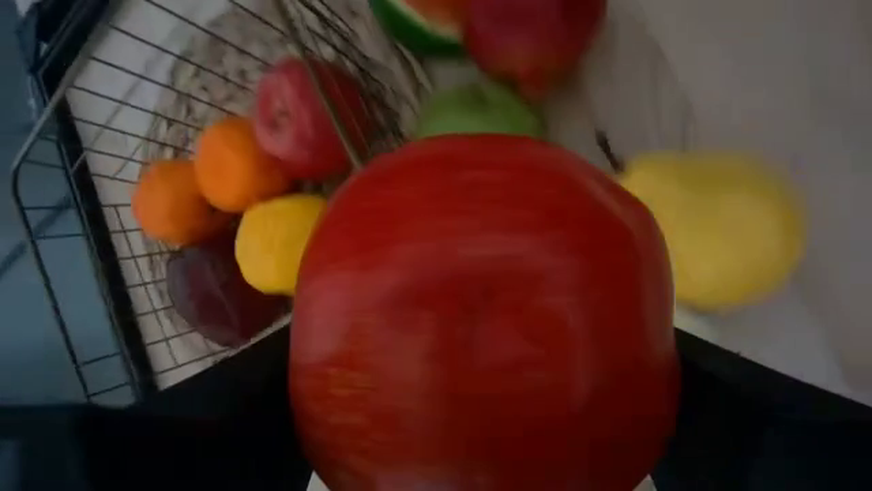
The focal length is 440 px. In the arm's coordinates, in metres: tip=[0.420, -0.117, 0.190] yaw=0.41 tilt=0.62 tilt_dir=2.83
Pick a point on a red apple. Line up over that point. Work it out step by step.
Red apple: at (485, 321)
Where the gripper would land: (479, 326)
Gap right in the picture ≈ 0.019 m
Gap up in the picture ≈ 0.007 m
Picture right, in the arm's axes = (cos(yaw), sin(yaw)) = (cos(0.41), sin(0.41)) = (0.917, 0.399)
Picture up, in the arm's axes = (-sin(yaw), cos(yaw)) = (-0.399, 0.917)
Move = gap right · picture right + gap up · picture up = 0.019 · (0.917, 0.399) + 0.007 · (-0.399, 0.917) = (0.015, 0.014) m
Target = tip + move = (0.420, -0.117) + (0.015, 0.014) = (0.435, -0.103) m
Distance to move = √(0.015² + 0.014²) = 0.021 m
Already lined up (within 0.02 m)? 0.021 ≥ 0.02, so no
